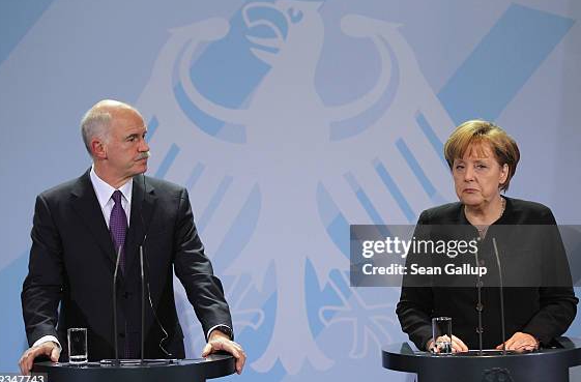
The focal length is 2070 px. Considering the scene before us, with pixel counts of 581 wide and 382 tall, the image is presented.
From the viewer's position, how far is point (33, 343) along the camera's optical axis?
736 centimetres

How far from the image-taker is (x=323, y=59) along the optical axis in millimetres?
9990

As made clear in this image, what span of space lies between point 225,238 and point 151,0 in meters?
1.23

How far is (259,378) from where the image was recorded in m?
9.96

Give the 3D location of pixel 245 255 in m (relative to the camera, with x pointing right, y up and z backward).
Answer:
(-0.21, -0.31, -9.97)

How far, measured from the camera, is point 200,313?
777 cm

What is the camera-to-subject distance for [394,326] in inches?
391

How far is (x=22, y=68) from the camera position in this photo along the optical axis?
10188mm

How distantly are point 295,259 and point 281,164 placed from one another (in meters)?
0.47

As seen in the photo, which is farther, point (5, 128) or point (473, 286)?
point (5, 128)

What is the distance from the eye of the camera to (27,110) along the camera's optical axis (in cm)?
1019

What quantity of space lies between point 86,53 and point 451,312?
314 cm

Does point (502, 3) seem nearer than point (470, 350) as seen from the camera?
No

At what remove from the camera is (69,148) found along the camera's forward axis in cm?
1012

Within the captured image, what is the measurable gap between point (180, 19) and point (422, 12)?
3.87 ft

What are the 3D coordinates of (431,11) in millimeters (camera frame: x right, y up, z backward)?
(680, 865, -9974)

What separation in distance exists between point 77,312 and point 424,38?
2772mm

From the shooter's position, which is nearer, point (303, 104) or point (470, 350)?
point (470, 350)

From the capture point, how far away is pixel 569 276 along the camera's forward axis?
778 cm

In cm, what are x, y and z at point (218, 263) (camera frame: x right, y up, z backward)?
(-35, -35, -997)

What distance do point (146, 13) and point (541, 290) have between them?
313 centimetres
